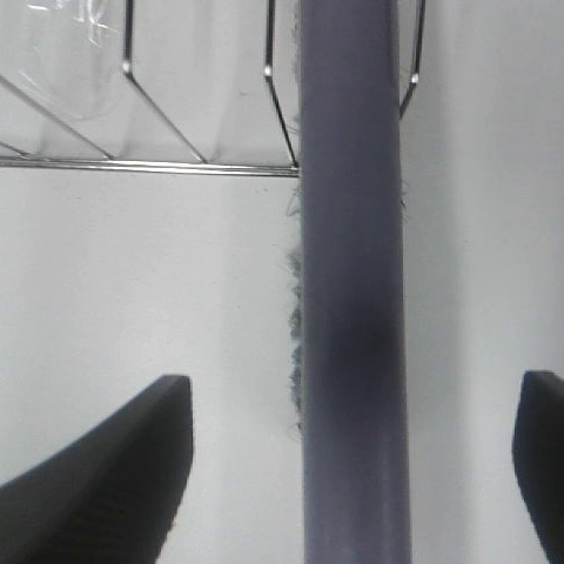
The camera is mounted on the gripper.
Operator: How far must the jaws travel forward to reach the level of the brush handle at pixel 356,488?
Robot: About 27 mm
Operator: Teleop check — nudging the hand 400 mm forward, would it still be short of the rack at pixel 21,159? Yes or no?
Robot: No
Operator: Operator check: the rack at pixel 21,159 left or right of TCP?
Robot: Left
